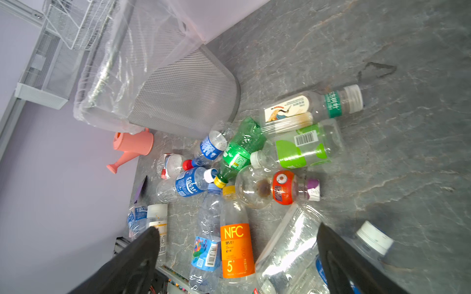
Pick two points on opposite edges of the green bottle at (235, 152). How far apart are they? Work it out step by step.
Actual size ≈ 5.6 cm
Opposite edges: (226, 147), (250, 161)
Size in pixels = √((250 − 226)² + (161 − 147)²) = 28 px
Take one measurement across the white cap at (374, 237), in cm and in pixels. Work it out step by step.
Actual size ≈ 2.2 cm
Opposite edges: (369, 245), (380, 230)
Size in pixels = √((380 − 369)² + (245 − 230)²) = 19 px
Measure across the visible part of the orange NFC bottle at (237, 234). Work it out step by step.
Actual size ≈ 5.5 cm
Opposite edges: (220, 236), (250, 233)
Size in pixels = √((250 − 220)² + (236 − 233)²) = 30 px
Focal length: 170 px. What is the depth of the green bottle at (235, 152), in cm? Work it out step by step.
Depth = focal length × actual size / size in pixels = 170 × 5.6 / 28 = 34.0 cm
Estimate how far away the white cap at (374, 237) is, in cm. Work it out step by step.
Depth = focal length × actual size / size in pixels = 170 × 2.2 / 19 = 19.7 cm
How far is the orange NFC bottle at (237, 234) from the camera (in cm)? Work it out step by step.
Depth = focal length × actual size / size in pixels = 170 × 5.5 / 30 = 31.2 cm
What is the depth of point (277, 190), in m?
0.27
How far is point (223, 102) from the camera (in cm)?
40.5
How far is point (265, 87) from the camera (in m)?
0.41
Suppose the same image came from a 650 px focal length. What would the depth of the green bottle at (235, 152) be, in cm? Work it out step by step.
Depth = focal length × actual size / size in pixels = 650 × 5.6 / 28 = 130.0 cm
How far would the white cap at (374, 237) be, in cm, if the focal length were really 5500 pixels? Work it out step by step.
Depth = focal length × actual size / size in pixels = 5500 × 2.2 / 19 = 636.8 cm
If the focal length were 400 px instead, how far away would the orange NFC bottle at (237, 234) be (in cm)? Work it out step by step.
Depth = focal length × actual size / size in pixels = 400 × 5.5 / 30 = 73.3 cm
